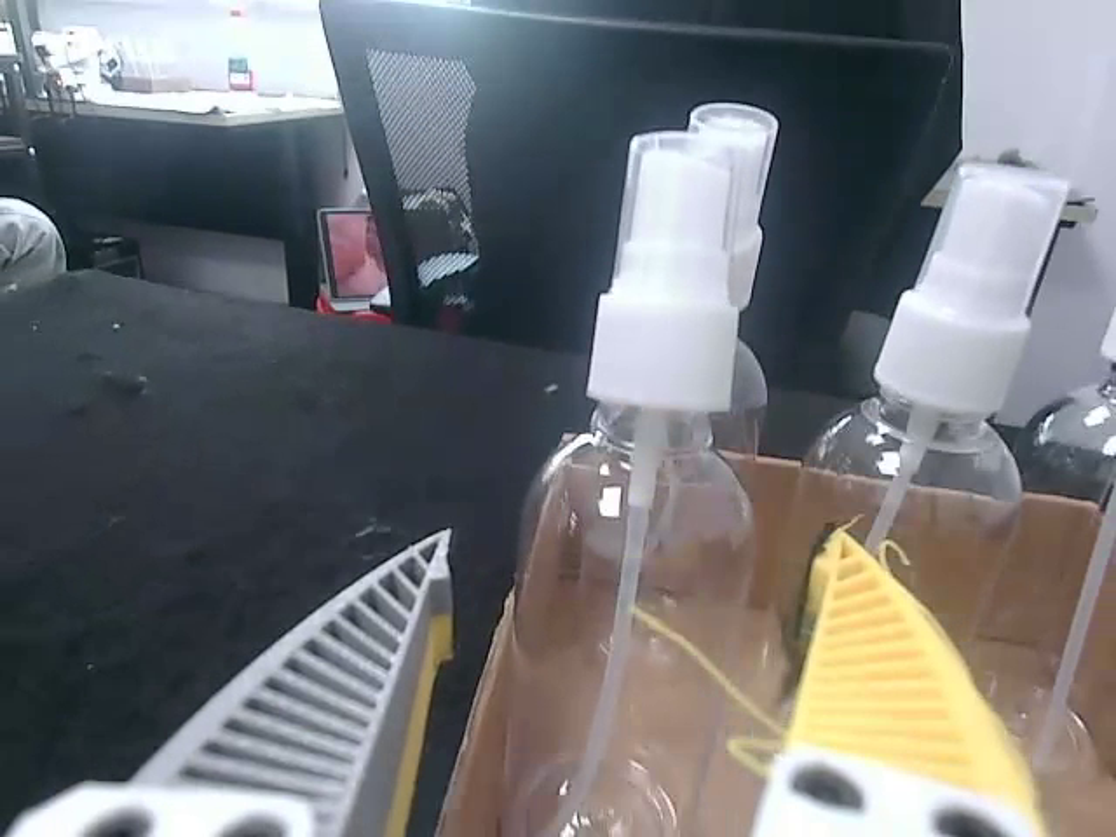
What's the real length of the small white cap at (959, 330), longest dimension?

Maybe 43 mm.

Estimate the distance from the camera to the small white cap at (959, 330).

Approximately 141 mm.

